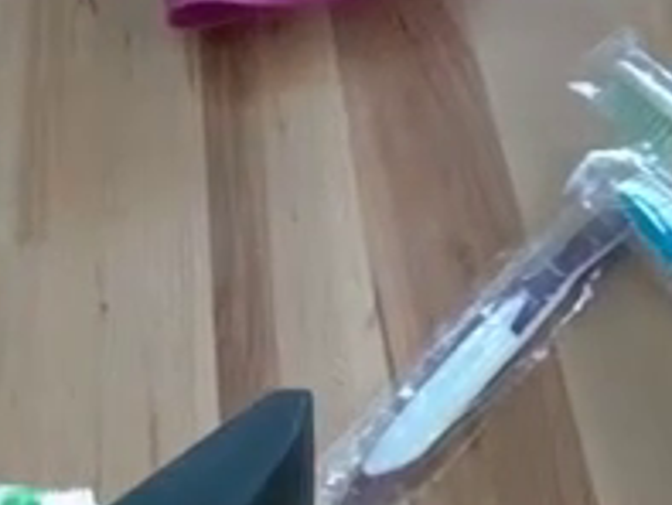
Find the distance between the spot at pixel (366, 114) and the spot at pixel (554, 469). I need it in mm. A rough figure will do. 128 mm
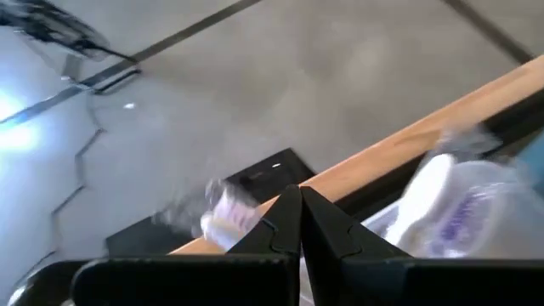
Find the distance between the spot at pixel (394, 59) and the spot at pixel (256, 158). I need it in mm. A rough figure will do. 773 mm
